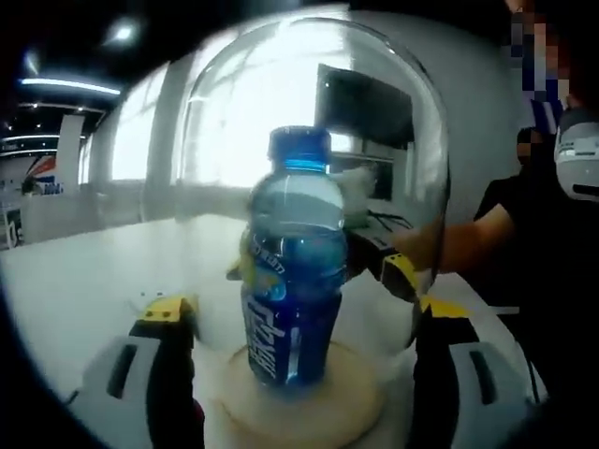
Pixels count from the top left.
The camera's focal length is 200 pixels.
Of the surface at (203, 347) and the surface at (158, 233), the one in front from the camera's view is the surface at (203, 347).
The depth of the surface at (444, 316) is 7 cm.
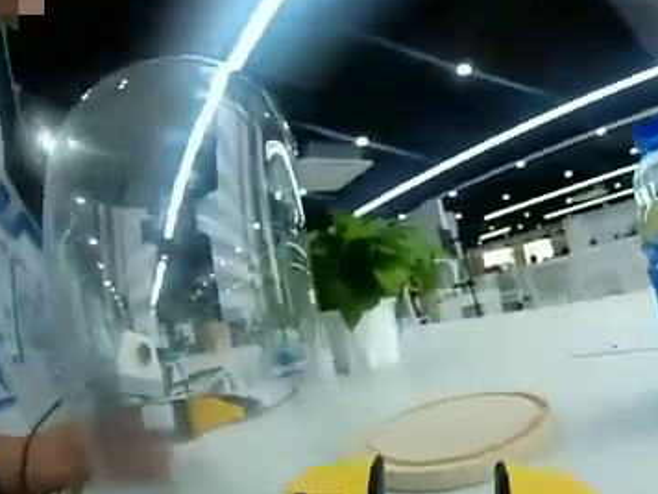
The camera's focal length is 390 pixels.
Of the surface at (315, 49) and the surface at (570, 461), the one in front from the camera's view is the surface at (570, 461).
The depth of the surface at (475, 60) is 288 cm.
